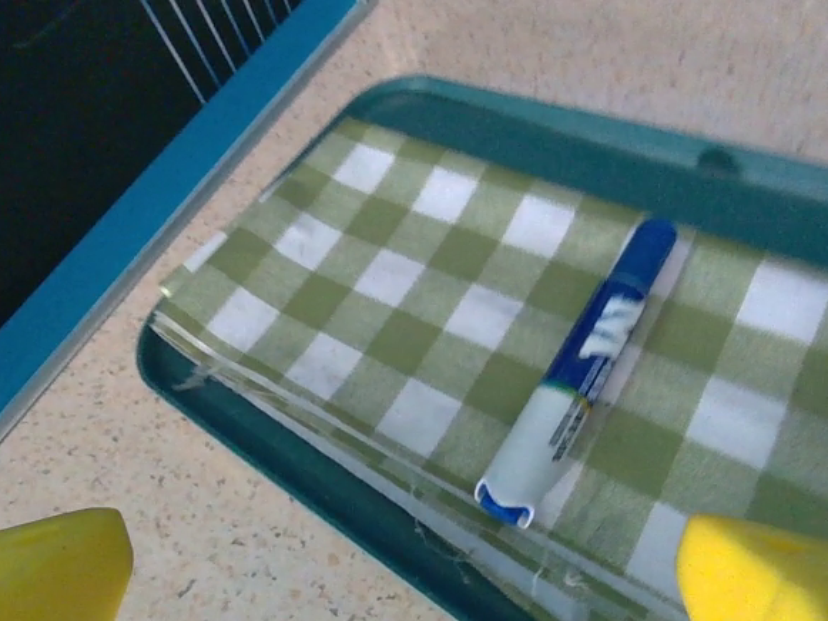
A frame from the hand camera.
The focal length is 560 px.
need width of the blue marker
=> 1.8 centimetres
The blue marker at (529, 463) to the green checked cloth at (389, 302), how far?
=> 9.7 centimetres
